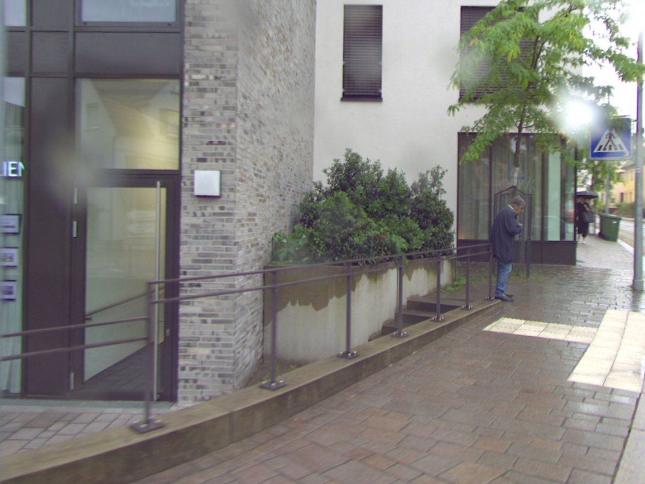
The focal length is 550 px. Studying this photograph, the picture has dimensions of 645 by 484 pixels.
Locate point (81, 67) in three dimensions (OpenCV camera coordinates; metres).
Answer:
(-2.69, -1.88, 6.32)

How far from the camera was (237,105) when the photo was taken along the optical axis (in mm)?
6102

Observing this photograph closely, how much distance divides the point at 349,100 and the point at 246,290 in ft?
27.7

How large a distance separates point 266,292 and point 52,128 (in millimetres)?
3252

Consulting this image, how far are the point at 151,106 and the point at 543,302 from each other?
253 inches

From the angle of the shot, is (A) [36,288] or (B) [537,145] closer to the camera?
(A) [36,288]

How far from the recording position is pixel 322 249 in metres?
7.88

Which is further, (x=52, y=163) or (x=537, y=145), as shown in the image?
(x=537, y=145)

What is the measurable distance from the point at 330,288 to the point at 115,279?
2.89 metres

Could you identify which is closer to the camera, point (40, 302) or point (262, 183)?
point (40, 302)

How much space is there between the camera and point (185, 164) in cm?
612

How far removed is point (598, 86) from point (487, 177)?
4.79 metres

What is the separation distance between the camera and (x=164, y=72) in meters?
6.25

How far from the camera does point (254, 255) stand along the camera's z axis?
6983 millimetres

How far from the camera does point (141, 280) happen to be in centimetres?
850

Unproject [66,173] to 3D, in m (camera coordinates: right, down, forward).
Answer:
(-2.88, -0.75, 6.44)

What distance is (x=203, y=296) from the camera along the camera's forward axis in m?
6.20

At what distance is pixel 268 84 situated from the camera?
7.69m

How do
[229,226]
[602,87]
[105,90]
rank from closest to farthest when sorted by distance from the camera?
1. [229,226]
2. [105,90]
3. [602,87]

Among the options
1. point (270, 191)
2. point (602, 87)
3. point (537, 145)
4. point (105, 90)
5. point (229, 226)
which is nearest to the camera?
point (229, 226)

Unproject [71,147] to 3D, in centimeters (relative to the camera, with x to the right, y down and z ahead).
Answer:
(-280, -102, 638)

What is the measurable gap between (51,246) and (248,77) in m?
2.89

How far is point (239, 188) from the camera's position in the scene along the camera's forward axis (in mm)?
6200
